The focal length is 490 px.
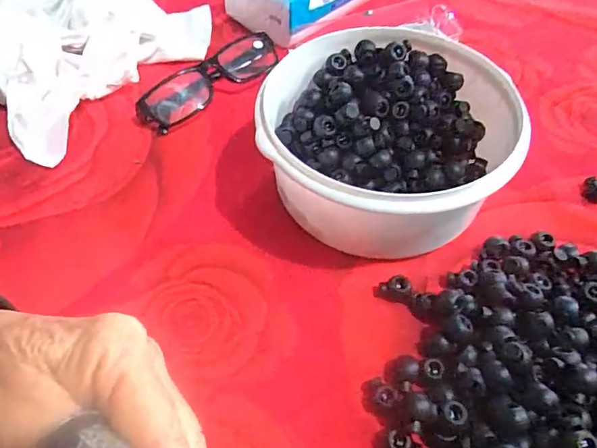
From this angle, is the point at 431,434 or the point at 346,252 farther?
the point at 346,252

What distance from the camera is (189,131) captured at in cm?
39.6

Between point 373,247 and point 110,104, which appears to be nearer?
point 373,247

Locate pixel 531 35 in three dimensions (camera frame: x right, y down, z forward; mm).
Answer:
(228, -185, 477)

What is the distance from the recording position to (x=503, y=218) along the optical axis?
343 millimetres

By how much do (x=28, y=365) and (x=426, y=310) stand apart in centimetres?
20.8

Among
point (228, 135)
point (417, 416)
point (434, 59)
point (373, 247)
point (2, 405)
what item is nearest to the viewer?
point (2, 405)

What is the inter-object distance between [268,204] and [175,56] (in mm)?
196

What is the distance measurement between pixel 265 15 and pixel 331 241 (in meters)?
0.26

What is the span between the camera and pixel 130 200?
1.162 feet

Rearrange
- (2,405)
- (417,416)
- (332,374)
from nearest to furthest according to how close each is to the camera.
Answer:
(2,405), (417,416), (332,374)

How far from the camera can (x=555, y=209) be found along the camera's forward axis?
13.59 inches

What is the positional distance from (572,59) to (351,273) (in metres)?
0.32

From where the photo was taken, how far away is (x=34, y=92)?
0.38 meters

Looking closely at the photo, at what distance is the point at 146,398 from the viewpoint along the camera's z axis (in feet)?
0.55

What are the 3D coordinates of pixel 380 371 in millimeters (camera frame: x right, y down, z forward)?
(46, 83, 272)

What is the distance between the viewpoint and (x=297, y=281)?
31.1 cm

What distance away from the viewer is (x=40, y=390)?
6.49 inches

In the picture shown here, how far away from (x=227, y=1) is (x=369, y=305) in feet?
1.11

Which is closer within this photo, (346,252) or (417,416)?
(417,416)

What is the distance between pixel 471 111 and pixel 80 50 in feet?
1.06

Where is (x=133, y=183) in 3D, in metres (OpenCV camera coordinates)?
(-0.123, -0.030, 0.363)

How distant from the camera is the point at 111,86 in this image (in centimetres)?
41.2
